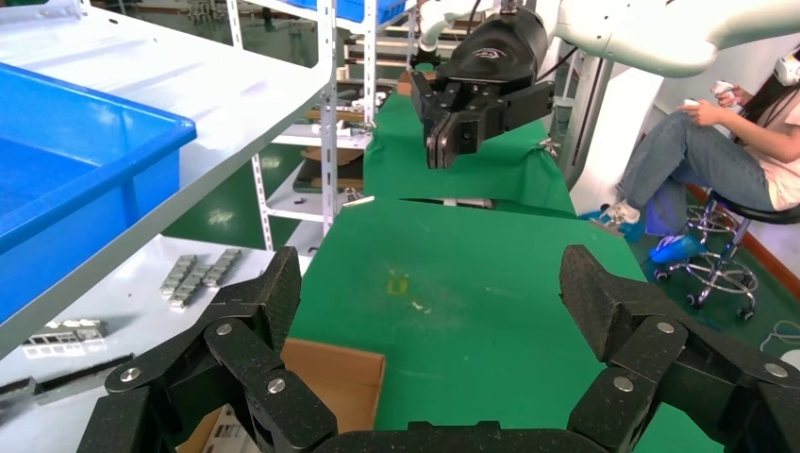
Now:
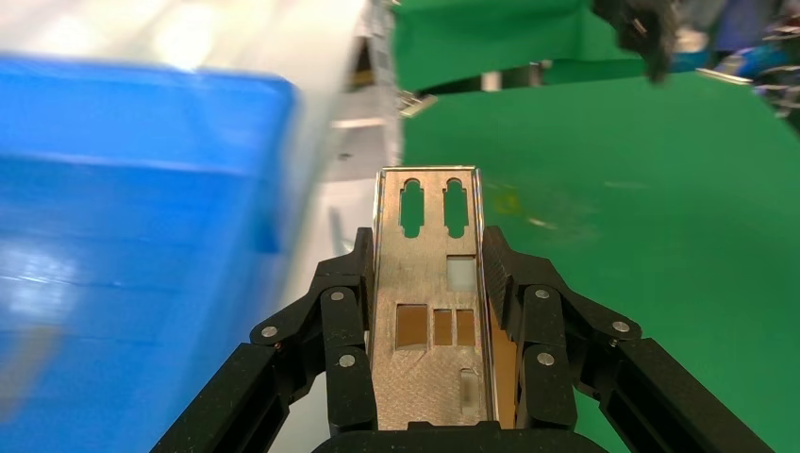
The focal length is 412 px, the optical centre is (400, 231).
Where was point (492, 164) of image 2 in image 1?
[399, 256]
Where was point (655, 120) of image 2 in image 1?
[544, 249]
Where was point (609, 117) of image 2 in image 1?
[508, 240]
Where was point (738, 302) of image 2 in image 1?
[562, 401]
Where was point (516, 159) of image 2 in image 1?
[420, 255]
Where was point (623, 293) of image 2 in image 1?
[467, 374]
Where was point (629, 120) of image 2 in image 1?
[523, 245]
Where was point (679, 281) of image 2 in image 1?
[519, 375]
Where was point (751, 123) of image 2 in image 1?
[620, 267]
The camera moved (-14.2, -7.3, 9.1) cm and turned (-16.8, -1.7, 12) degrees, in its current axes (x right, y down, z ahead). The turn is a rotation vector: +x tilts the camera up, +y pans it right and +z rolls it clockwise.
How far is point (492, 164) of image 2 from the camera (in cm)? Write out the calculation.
In image 1: (399, 256)
Lens distortion: small
Corrected for the turn = (399, 256) rotated by (16.8, 1.7, -12) degrees = (404, 133)
Disparity in x = 404 − 492 = -88 px
Pixels from centre = 404 − 400 = 4 px
Depth = (focal length × move right − pixels from centre × move ahead) ÷ disparity = (412 × (-14.2) − 4 × 9.1) ÷ (-88) = (-5850.4 − 36.4) ÷ (-88) = -5886.8 ÷ (-88) = 66.9 cm
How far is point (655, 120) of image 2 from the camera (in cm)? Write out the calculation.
In image 1: (544, 249)
Lens distortion: small
Corrected for the turn = (544, 249) rotated by (16.8, 1.7, -12) degrees = (552, 92)
Disparity in x = 552 − 655 = -103 px
Pixels from centre = 552 − 400 = 152 px
Depth = (focal length × move right − pixels from centre × move ahead) ÷ disparity = (412 × (-14.2) − 152 × 9.1) ÷ (-103) = (-5850.4 − 1383.2) ÷ (-103) = -7233.6 ÷ (-103) = 70.2 cm
